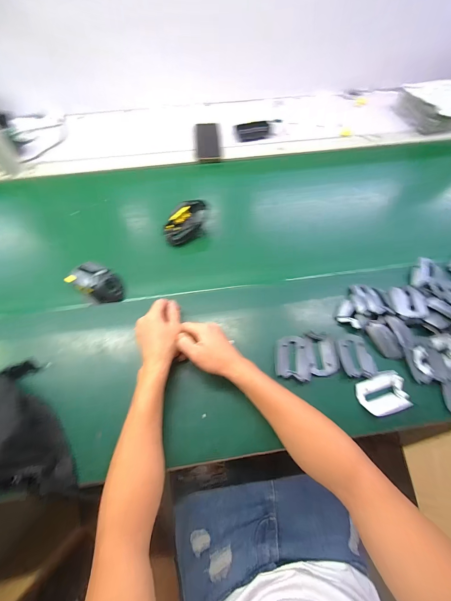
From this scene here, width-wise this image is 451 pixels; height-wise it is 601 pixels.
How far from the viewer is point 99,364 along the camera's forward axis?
0.469 metres

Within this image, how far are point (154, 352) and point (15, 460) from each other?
9.29 inches

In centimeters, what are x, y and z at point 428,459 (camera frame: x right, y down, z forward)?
(37.0, 29.1, 46.9)

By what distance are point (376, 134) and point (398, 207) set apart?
13.49 inches

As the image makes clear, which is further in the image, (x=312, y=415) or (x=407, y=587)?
(x=312, y=415)

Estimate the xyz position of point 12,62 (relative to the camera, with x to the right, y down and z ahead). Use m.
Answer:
(-0.552, -0.615, 0.689)

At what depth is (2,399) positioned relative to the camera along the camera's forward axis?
38.9 cm

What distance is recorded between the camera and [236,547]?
0.438 m

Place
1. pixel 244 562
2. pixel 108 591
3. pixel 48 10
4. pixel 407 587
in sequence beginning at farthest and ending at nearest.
1. pixel 48 10
2. pixel 244 562
3. pixel 108 591
4. pixel 407 587

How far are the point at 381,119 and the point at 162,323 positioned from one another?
2.911 ft

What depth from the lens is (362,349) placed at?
0.478m

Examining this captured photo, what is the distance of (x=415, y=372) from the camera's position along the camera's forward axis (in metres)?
0.466

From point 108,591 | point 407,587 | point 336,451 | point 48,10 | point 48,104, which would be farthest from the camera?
point 48,104

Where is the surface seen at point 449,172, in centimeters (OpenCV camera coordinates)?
(80.3, -45.6, 93.8)

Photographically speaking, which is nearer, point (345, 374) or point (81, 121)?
point (345, 374)

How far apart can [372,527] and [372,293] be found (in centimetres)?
35.7

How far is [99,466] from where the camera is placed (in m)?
0.396

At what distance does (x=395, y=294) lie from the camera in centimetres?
51.0

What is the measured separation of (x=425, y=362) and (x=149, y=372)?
1.590 ft

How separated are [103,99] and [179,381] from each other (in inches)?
38.71

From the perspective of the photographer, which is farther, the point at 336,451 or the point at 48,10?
the point at 48,10

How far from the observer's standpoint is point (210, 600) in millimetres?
398

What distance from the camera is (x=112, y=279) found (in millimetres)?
523
